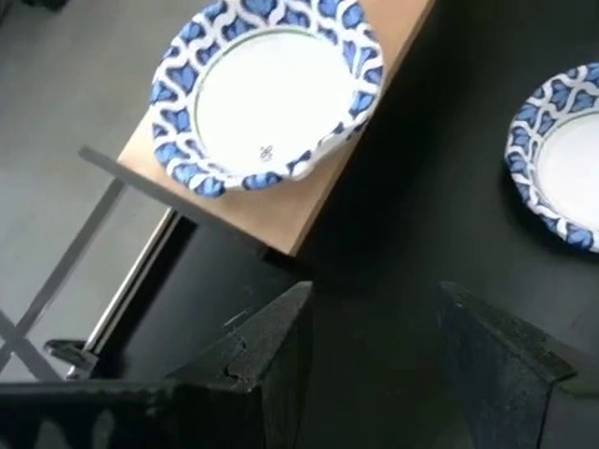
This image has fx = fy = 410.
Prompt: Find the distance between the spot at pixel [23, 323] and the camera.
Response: Somewhere near 173.1 cm.

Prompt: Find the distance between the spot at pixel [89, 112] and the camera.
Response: Somewhere near 198.2 cm.

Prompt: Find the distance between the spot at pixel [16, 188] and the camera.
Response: Somewhere near 200.1 cm.

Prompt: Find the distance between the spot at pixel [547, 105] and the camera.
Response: Somewhere near 36.2 cm.

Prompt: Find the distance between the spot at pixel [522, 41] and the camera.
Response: Somewhere near 43.1 cm.

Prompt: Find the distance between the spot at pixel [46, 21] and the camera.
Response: Somewhere near 231.4 cm.

